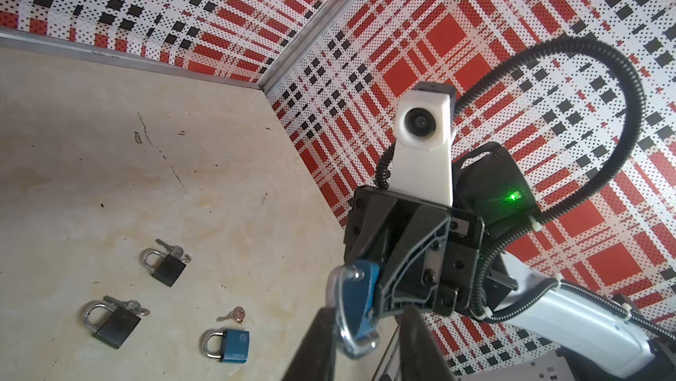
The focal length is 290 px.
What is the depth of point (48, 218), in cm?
33.2
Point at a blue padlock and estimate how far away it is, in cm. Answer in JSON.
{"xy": [235, 338], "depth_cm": 40.1}
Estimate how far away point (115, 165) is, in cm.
41.8
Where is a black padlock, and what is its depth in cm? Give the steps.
Location: (112, 332)
Edges: (95, 300), (131, 332)
Size in pixels = √((131 − 95)² + (332 − 300)²) = 48 px
Real size ≈ 5.2 cm
Depth = focal length × real size / size in pixels = 290 × 5.2 / 48 = 31.4 cm
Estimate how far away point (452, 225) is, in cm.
21.0
